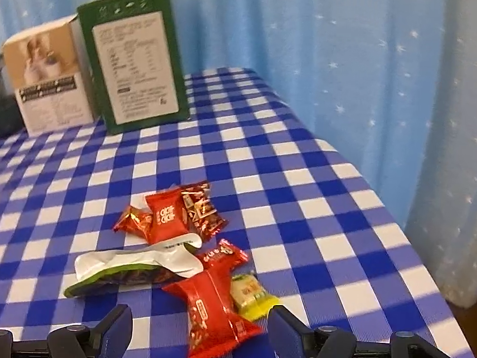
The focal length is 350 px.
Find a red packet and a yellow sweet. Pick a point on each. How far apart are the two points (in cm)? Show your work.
Red packet: at (217, 317), depth ≈ 22.1 cm
Yellow sweet: at (252, 295), depth ≈ 24.8 cm
Gap in the image plane ≈ 2.8 cm
Depth gap = 24.8 - 22.1 = 2.7 cm
Total distance = √(gap in the image plane² + depth gap²) = √(2.8² + 2.7²) = 3.9 cm
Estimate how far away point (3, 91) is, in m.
0.588
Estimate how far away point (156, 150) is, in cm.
44.4
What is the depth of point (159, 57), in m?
0.449
